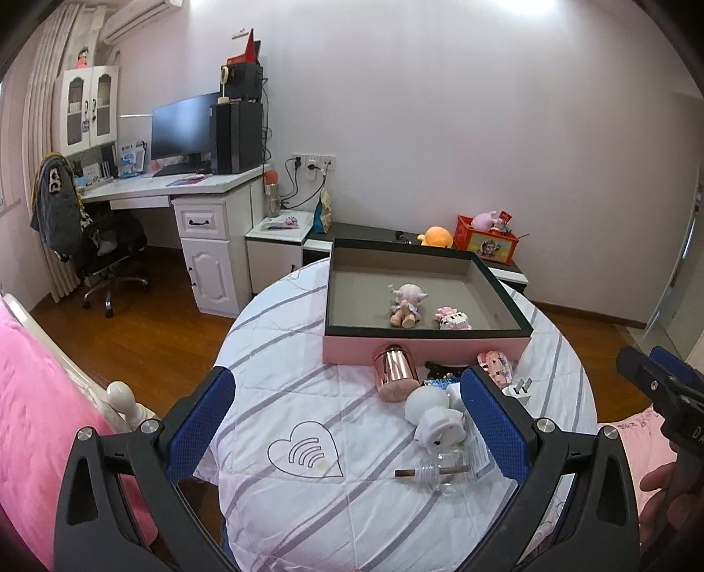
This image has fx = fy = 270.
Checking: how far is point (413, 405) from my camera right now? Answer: Roughly 24.1 cm
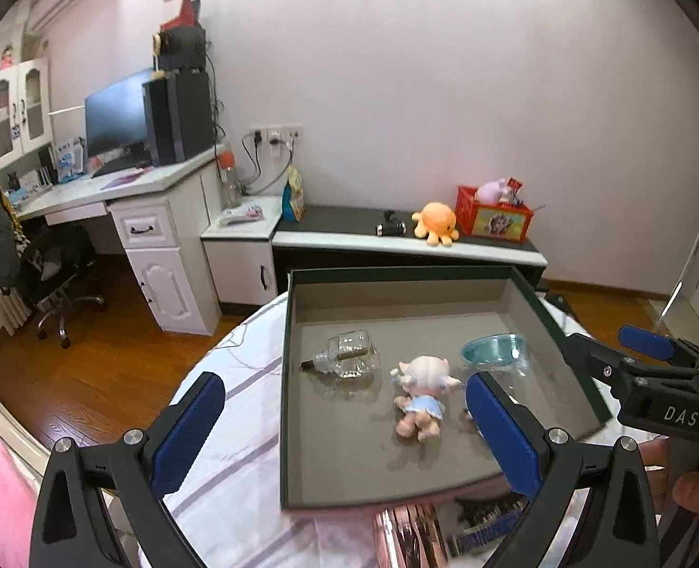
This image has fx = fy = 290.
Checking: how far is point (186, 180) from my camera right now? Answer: Roughly 90.9 cm
